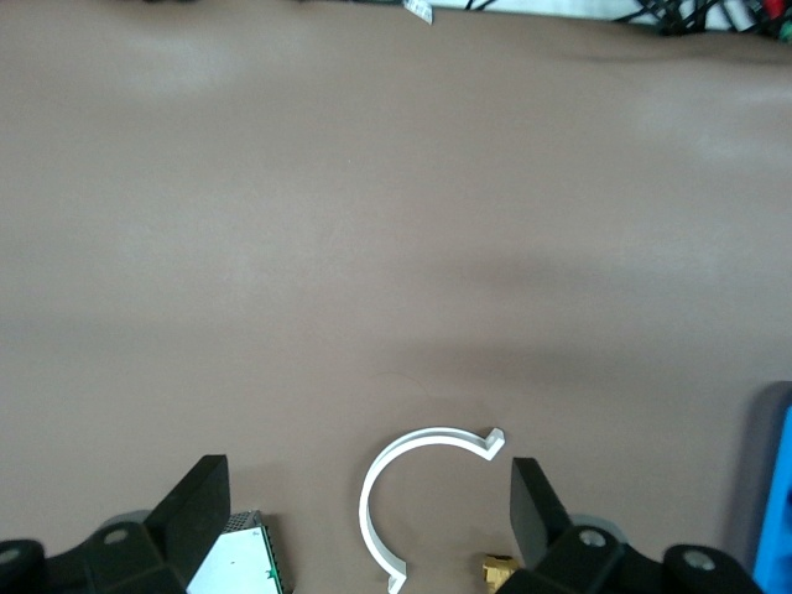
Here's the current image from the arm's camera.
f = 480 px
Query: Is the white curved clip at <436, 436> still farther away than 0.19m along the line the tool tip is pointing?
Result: yes
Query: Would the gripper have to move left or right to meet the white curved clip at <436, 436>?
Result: Aligning the TCP with the white curved clip at <436, 436> requires a shift to the right.
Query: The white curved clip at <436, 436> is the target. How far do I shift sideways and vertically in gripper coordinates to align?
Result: The sideways and vertical offset from the gripper's axis to the white curved clip at <436, 436> is 0.045m to the right and 0.094m down.
